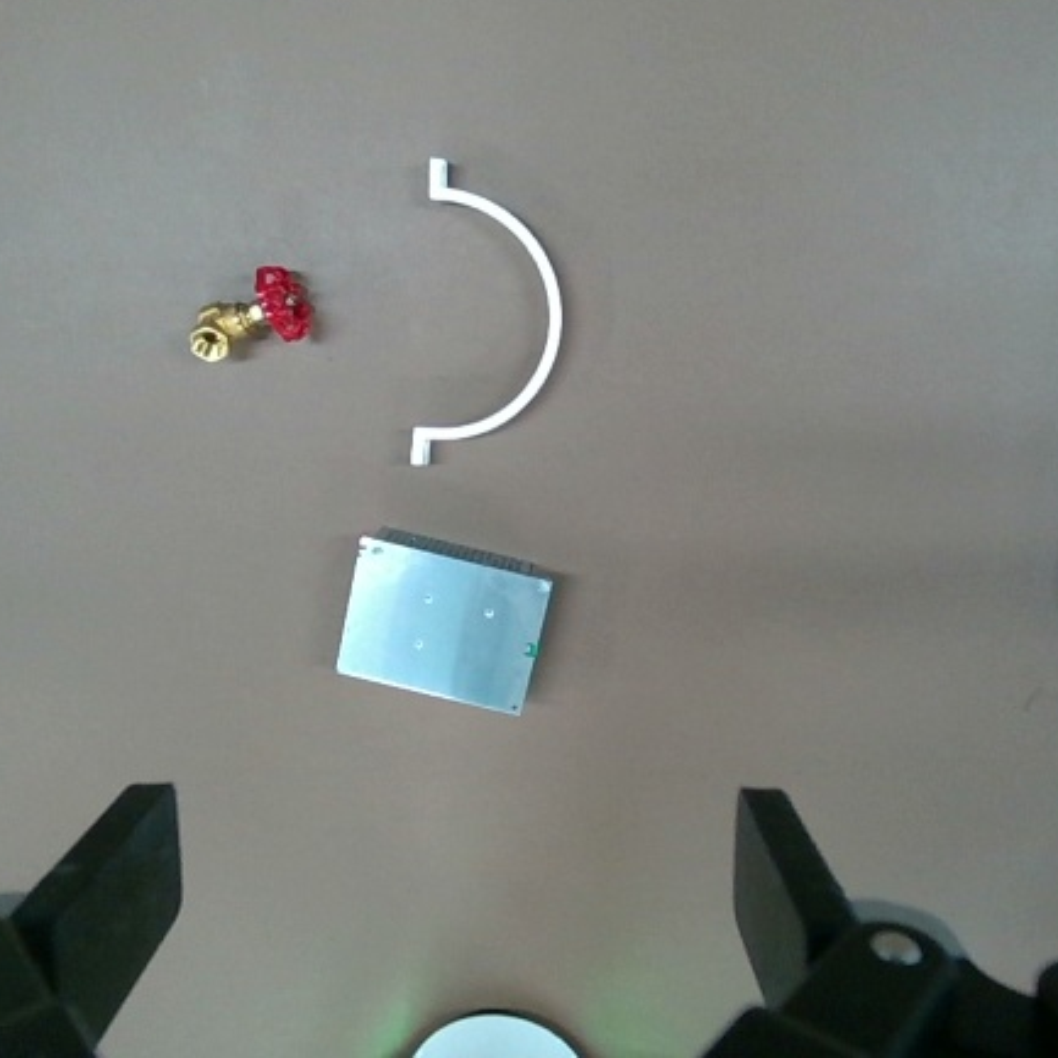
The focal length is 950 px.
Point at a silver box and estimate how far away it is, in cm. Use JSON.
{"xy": [445, 619], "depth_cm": 63.5}
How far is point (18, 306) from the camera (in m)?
0.654
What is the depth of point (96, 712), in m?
0.706
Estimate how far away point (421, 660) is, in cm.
64.1
